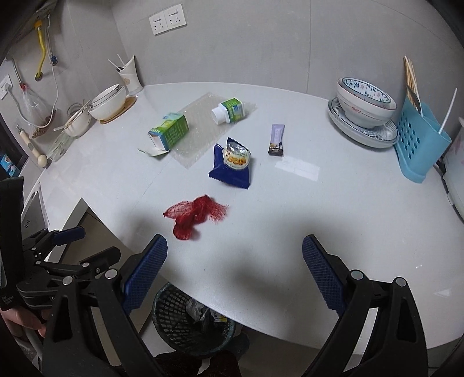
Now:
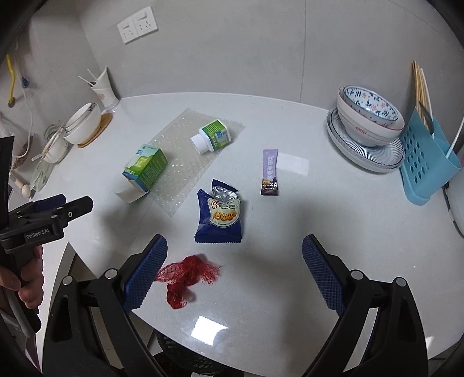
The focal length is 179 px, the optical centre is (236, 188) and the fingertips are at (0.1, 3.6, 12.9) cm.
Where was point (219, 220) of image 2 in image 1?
[231, 162]
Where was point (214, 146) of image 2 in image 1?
[230, 118]
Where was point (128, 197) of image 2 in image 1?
[151, 152]
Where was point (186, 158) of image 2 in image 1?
[205, 127]
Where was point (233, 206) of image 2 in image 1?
[244, 154]
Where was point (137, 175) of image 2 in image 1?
[162, 132]
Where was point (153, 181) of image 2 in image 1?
[174, 142]
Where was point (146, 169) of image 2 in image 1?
[170, 129]
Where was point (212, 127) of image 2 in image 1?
[230, 102]
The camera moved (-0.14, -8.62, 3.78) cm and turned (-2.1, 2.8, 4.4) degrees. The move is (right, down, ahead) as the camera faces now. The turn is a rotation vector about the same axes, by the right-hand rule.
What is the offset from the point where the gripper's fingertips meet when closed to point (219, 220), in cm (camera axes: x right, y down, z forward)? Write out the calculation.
In image 1: (231, 162)
Lens distortion: small
Without the rotation = (231, 162) rotated by (2.1, -2.8, -4.4) degrees = (220, 156)
Shift in y = 156 − 220 = -64 px
Pixels from centre = 156 − 188 = -32 px
Depth = (focal length × move down − pixels from centre × move ahead) / shift = (179 × (-8.62) − (-32) × 3.78) / (-64) = (-1542.98 − (-120.96)) / (-64) = -1422.02 / (-64) = 22.2 cm
Right of the camera = (x − centre x) × depth / focal length = (219 − 236) × 22.2 / 179 = -2.1 cm
Down from the camera = (y − centre y) × depth / focal length = (220 − 188) × 22.2 / 179 = 4.0 cm
Offset = (right, down, depth) − fingertips = (-2.1, 4.0, 22.2) − (0.1, 3.6, 12.9) = (-2.2, 0.4, 9.3) cm
Between the fingers? no
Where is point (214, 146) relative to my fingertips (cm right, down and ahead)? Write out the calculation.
In image 1: (230, 118)
Lens distortion: too large to triangulate
Estimated depth ≈ 32.1 cm
Right of the camera ≈ -4.0 cm
Down from the camera ≈ -7.7 cm
Offset = (right, down, depth) − fingertips = (-4.0, -7.7, 32.1) − (0.1, 3.6, 12.9) = (-4.1, -11.3, 19.2) cm
Between the fingers? no
